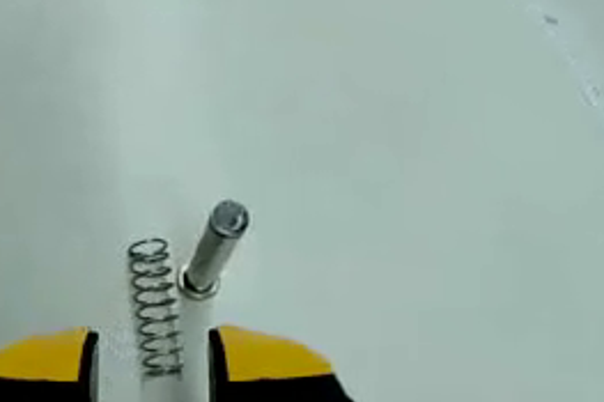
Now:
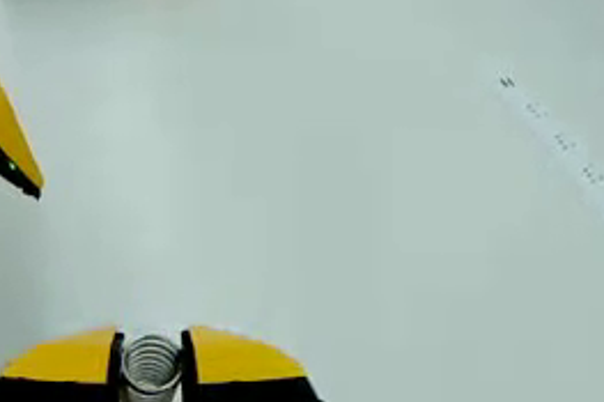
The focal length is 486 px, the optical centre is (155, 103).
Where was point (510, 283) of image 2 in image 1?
[544, 201]
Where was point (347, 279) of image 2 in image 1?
[402, 154]
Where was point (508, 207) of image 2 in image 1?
[546, 131]
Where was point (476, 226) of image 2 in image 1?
[517, 138]
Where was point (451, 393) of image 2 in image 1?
[489, 292]
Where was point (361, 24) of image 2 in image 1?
out of view
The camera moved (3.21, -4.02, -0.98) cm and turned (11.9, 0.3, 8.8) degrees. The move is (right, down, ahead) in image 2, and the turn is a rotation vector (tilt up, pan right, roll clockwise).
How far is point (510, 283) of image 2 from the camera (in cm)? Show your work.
Same point in image 1: (544, 201)
Lens distortion: too large to triangulate
Depth by eye ≈ 21.5 cm
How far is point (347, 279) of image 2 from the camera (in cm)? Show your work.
Same point in image 1: (402, 154)
Lens distortion: too large to triangulate
Depth by eye ≈ 23.4 cm
